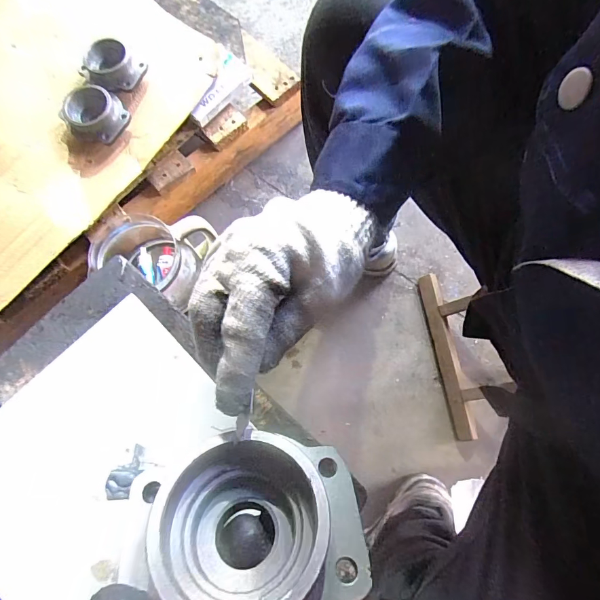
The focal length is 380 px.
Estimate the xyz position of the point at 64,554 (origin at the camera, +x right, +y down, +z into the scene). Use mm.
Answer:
(-249, 269, 401)

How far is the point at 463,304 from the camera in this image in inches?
27.40

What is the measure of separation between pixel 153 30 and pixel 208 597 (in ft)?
3.13

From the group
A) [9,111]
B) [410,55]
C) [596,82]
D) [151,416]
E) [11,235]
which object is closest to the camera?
[596,82]

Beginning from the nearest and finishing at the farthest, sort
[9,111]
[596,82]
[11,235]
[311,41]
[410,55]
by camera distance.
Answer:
[596,82] < [410,55] < [311,41] < [11,235] < [9,111]

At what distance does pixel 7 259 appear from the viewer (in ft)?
2.21

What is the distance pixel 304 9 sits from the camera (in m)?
1.01

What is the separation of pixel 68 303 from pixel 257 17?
95.8 centimetres

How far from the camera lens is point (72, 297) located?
482 millimetres

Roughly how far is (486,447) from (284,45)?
3.412 ft

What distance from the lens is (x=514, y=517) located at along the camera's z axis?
28.3 cm

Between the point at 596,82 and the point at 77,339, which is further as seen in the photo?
the point at 77,339

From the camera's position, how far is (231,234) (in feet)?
0.69

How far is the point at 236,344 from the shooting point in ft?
0.62

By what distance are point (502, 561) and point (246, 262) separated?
273 mm

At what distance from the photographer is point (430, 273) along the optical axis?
0.74 metres

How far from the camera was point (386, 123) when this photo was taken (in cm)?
22.7

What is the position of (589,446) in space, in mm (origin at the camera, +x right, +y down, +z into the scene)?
(220, 111, 288)

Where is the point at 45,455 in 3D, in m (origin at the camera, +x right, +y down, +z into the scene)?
(-0.288, 0.176, 0.428)

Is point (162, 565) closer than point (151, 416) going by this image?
Yes

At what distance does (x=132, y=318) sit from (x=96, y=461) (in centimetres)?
16.5

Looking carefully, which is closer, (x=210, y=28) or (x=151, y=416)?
(x=151, y=416)

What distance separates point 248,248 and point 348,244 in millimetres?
55
